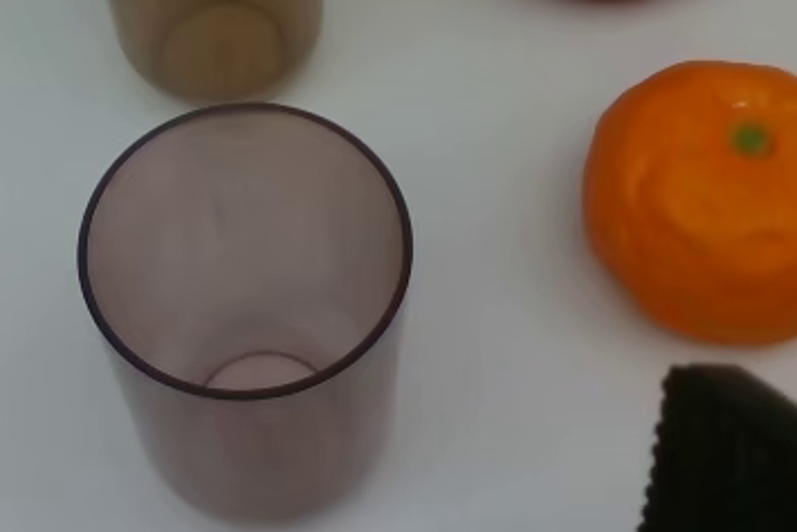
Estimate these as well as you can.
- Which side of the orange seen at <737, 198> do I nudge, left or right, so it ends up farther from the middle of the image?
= left
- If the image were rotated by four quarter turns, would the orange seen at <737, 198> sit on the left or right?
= right
